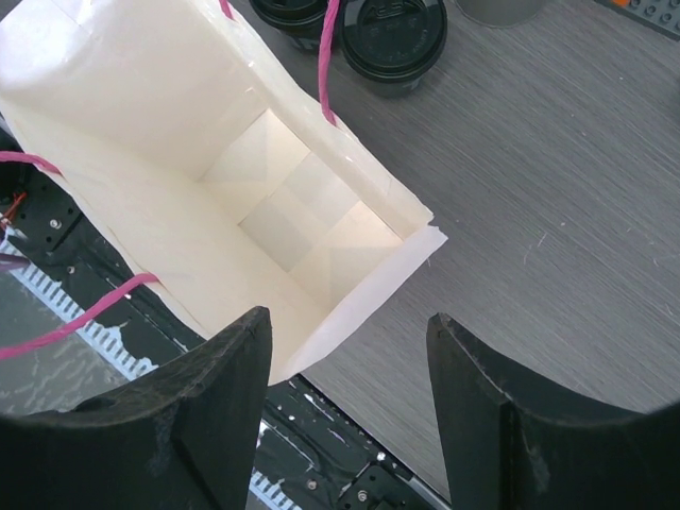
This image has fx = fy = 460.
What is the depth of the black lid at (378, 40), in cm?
37.4
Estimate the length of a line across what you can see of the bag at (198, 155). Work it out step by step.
True size: about 11.6 cm
Edges: (110, 241), (286, 71)
Apparent size = sqrt((286 - 110)^2 + (241 - 71)^2) = 245 px
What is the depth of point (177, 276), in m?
0.240
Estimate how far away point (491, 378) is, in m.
0.087
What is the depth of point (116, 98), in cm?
29.6
